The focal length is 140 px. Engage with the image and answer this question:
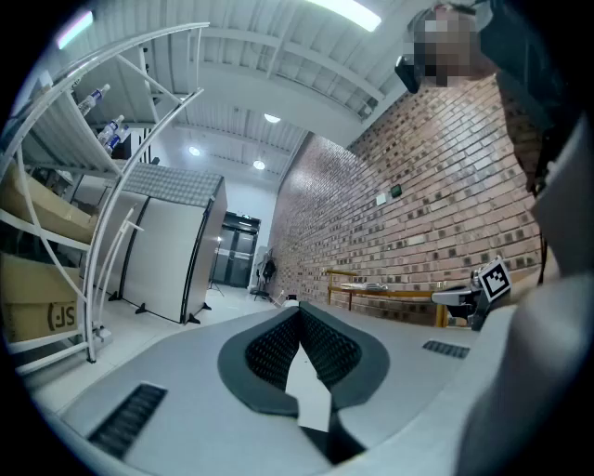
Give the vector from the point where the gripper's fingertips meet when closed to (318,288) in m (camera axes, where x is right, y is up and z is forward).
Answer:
(0.248, -0.616, 1.580)

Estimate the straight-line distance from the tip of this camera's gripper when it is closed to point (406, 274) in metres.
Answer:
0.98

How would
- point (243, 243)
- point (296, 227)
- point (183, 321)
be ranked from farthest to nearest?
1. point (243, 243)
2. point (296, 227)
3. point (183, 321)

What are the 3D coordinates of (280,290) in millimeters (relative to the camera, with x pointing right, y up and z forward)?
(-399, -1244, 3033)

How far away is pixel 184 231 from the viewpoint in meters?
1.31

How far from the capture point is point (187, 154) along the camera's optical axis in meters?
5.40

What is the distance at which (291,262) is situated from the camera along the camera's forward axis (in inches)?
110.74

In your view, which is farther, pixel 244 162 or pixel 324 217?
pixel 244 162

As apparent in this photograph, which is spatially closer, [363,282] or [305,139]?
[363,282]

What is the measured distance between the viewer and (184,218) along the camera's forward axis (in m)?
1.34

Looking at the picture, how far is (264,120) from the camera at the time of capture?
4189 millimetres

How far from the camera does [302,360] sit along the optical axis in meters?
0.95

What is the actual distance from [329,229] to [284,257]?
1805 millimetres

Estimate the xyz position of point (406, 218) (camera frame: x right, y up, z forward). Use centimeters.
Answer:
(76.5, 11.7, 84.3)

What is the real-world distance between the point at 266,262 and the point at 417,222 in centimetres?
353.6

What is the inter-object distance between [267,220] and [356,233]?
217.36 inches

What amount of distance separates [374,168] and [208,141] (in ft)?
23.01

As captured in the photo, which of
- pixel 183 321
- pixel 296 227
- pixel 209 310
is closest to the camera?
pixel 183 321

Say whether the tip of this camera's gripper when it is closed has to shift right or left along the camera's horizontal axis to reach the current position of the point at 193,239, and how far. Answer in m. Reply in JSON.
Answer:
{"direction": "left", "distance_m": 1.150}

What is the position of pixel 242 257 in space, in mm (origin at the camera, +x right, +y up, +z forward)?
(-2412, -976, 5802)

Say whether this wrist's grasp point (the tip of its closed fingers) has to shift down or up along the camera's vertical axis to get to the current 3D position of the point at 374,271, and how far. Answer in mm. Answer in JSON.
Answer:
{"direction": "down", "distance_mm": 236}

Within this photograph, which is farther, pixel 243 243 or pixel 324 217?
pixel 243 243

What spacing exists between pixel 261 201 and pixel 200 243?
17.920 feet

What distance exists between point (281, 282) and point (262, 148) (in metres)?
5.35

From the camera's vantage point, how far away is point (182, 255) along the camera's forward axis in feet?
4.08

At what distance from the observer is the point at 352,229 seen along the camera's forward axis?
138.3 cm

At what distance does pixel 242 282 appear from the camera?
5.57 meters
